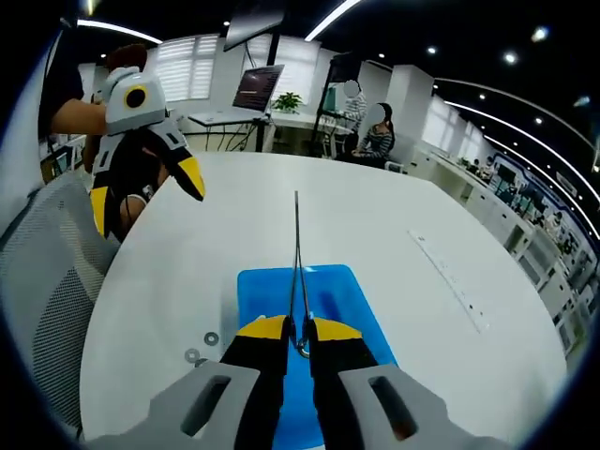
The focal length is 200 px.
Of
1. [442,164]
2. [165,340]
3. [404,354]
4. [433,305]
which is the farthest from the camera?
[442,164]

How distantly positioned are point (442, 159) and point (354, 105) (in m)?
1.997

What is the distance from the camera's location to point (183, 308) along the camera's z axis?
18.1 centimetres

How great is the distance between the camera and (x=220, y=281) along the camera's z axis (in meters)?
0.225

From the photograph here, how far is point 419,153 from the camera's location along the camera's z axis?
2.737 m

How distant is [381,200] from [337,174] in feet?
0.570

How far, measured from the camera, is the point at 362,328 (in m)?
0.172

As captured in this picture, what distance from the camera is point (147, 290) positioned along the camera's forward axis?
0.182 metres

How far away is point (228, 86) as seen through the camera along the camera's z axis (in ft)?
10.214

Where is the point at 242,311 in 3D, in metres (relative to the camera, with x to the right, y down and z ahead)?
(-0.050, 0.070, 0.151)

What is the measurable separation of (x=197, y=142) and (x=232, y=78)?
1.581 meters

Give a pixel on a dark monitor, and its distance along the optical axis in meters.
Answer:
(255, 86), 0.684 meters

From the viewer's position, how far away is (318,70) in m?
3.220

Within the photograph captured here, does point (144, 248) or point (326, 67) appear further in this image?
point (326, 67)

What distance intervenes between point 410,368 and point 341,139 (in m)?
2.328

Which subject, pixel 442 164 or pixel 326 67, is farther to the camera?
pixel 326 67

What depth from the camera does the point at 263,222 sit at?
1.116 feet

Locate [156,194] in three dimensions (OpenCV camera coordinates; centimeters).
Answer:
(-32.1, -7.5, 34.6)
